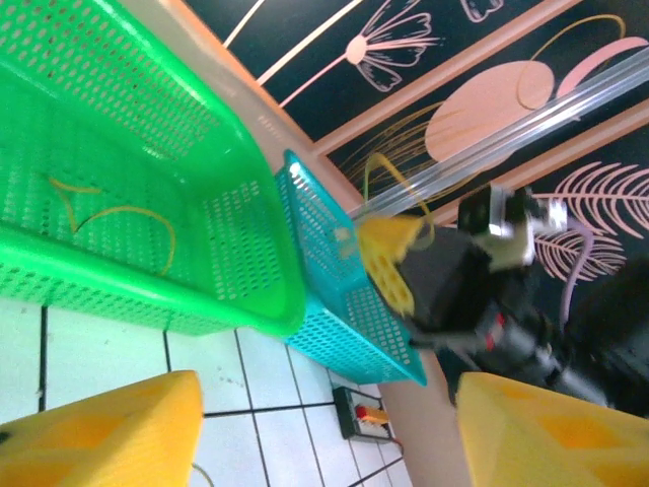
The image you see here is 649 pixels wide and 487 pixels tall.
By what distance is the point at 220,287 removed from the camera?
0.40 m

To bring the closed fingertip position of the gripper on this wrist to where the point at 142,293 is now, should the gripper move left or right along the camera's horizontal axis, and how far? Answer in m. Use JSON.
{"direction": "left", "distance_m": 0.094}

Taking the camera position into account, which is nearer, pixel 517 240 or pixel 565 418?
pixel 565 418

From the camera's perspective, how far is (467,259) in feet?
0.84

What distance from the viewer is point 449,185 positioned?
2.811 feet

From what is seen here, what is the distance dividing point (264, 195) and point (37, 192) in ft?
0.69

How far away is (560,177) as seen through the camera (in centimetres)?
76.7

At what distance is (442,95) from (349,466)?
0.59m

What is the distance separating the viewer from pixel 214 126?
43.2 cm

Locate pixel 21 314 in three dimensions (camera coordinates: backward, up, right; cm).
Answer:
(-24.3, -4.2, -18.4)

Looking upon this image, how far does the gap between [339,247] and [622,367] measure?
48.6cm

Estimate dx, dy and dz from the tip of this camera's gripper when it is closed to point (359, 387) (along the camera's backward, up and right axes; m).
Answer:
(-0.560, -0.196, 0.059)

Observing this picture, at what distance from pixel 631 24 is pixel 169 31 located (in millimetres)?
731

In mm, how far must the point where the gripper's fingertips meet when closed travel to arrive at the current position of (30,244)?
143

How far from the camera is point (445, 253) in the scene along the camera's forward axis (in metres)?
0.25

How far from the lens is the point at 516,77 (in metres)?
0.69

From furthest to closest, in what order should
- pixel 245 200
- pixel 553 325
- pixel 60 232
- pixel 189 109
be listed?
1. pixel 245 200
2. pixel 189 109
3. pixel 60 232
4. pixel 553 325

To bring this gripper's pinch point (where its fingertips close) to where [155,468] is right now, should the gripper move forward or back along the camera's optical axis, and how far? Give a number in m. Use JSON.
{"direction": "back", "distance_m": 0.023}

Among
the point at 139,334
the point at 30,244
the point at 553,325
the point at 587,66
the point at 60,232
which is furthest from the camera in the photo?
the point at 587,66

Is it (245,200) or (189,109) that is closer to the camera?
(189,109)

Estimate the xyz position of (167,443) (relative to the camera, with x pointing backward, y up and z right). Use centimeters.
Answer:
(-7.6, -3.8, -3.0)

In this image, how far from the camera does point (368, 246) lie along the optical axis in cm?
26.1

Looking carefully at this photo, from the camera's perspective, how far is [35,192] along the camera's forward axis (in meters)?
0.29

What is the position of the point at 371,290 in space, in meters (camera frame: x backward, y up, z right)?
(-0.749, -0.084, 0.091)

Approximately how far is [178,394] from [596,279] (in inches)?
31.23

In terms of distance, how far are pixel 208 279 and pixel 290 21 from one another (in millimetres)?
326
